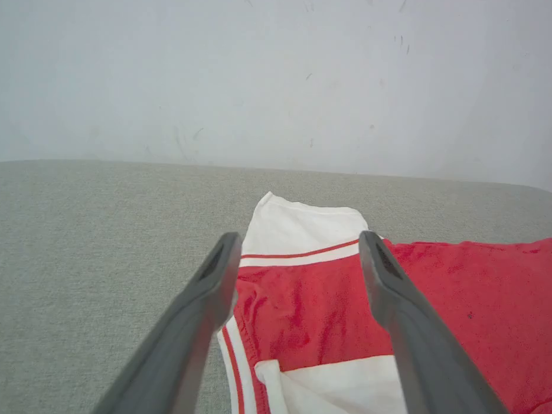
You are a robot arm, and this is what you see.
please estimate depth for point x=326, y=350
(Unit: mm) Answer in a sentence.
The distance from the camera to point x=326, y=350 is 214 mm.
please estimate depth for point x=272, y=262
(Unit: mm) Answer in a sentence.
The distance from the camera to point x=272, y=262 is 278 mm.
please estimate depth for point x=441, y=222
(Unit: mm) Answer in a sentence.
The distance from the camera to point x=441, y=222 is 368 mm.
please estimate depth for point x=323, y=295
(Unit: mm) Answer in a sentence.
The distance from the camera to point x=323, y=295 is 251 mm.
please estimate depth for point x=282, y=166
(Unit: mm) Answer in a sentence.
The distance from the camera to point x=282, y=166 is 643 mm.
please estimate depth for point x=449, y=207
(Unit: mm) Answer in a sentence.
The distance from the camera to point x=449, y=207 is 405 mm.
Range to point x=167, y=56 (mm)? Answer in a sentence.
The z-distance from the camera to point x=167, y=56 is 494 mm.
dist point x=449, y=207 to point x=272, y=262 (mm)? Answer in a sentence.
From point x=449, y=207 to point x=272, y=262 it is 293 mm.
